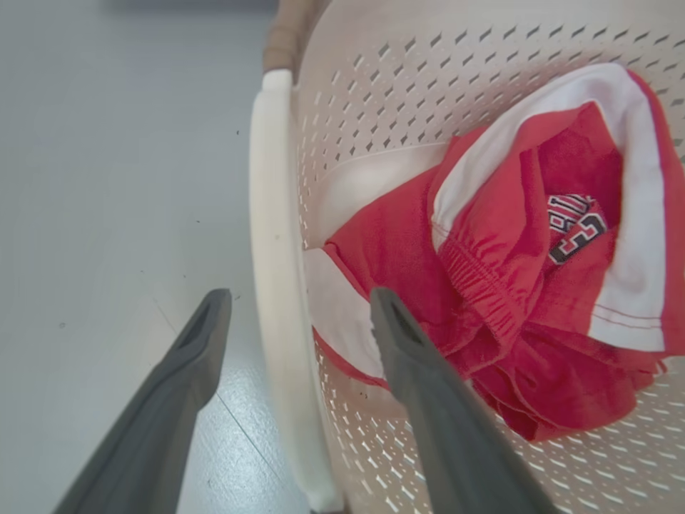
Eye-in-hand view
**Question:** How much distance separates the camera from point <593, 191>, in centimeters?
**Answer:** around 20 cm

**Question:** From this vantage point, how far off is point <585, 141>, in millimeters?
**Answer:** around 201 mm

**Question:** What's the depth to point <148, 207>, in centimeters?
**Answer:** around 25 cm

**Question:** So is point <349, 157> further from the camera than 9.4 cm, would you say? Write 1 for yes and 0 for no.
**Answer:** 1

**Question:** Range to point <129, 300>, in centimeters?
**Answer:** around 24 cm

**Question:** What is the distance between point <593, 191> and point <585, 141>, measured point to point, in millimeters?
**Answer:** around 28 mm

